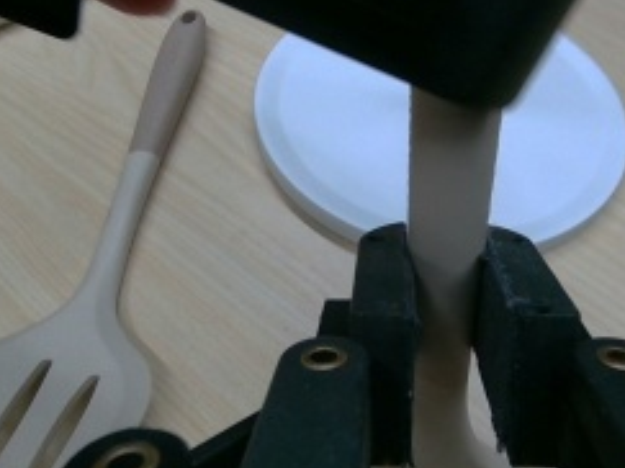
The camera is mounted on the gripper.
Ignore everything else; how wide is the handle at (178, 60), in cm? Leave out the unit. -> 2.2
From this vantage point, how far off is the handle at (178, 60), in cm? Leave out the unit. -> 30.8
